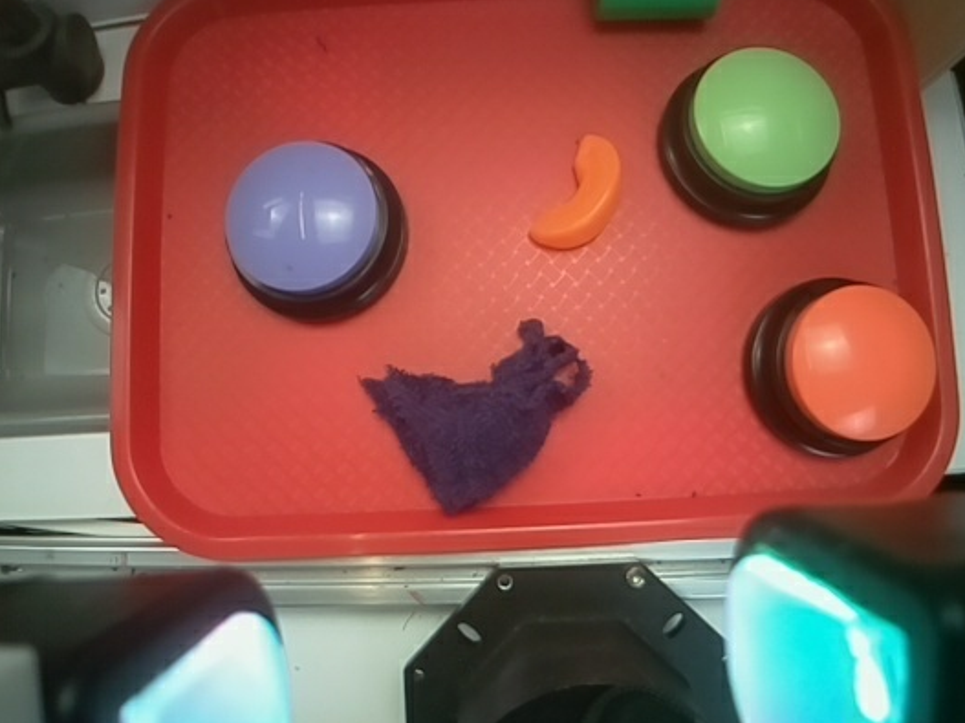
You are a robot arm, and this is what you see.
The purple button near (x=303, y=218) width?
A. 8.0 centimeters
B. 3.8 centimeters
A
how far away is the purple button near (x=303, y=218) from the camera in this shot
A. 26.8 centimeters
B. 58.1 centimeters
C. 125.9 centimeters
A
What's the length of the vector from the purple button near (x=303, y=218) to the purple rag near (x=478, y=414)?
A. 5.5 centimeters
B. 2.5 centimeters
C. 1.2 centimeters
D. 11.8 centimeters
D
